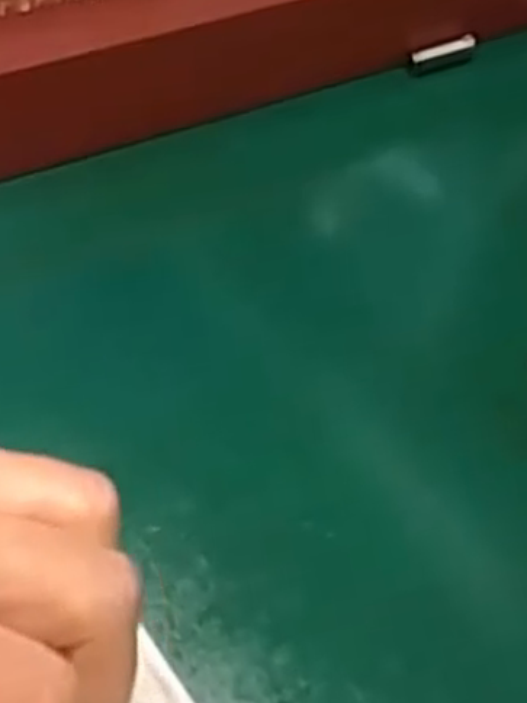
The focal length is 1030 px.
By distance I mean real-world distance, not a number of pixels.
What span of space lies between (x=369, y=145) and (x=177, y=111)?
0.235 feet

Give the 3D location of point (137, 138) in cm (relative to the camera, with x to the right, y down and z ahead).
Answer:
(-4.0, -6.7, 32.1)

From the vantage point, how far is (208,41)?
0.305 meters

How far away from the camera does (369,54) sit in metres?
0.344

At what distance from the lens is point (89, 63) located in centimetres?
28.9

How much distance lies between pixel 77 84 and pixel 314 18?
0.257ft

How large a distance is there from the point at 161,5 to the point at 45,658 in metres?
0.206

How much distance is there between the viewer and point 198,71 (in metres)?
0.312

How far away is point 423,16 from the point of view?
0.344 metres

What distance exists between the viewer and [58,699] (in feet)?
0.497

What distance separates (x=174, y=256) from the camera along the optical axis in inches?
20.85

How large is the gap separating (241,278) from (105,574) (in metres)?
0.376

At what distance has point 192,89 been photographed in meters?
0.316

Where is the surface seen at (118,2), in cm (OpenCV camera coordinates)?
(-4.3, -10.2, 29.8)

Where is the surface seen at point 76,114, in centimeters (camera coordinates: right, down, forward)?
(-5.6, -7.0, 30.2)

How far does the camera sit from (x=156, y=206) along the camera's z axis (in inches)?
13.39

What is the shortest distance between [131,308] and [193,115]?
9.02 inches
